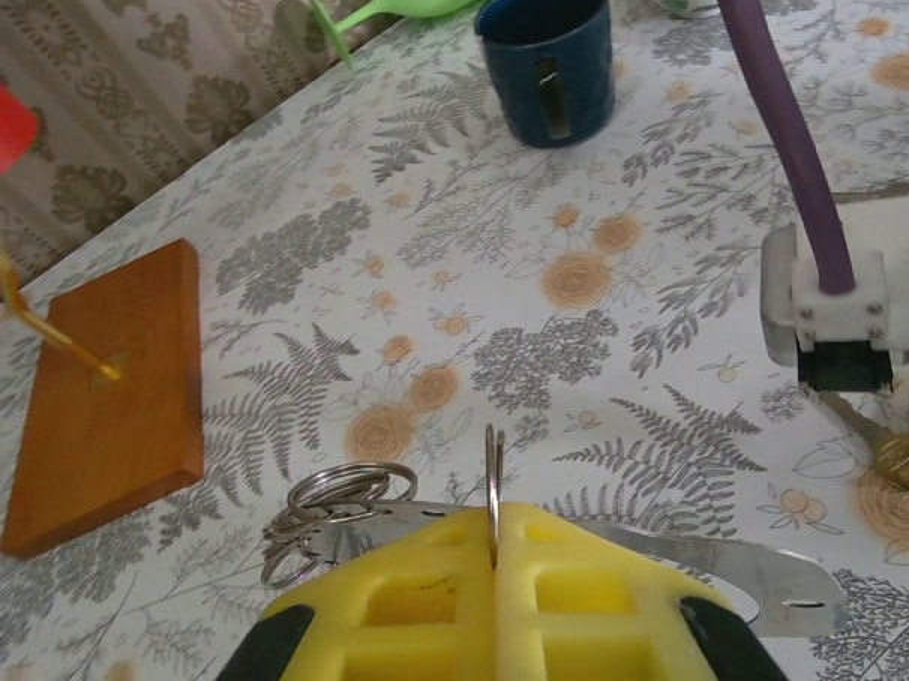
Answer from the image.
How much should the hand move in the plane perpendicular to the gripper's axis to point right at the blue mug at column 542, row 29, in mm? Reply in plain English.
About 38 millimetres to the right and 79 millimetres up.

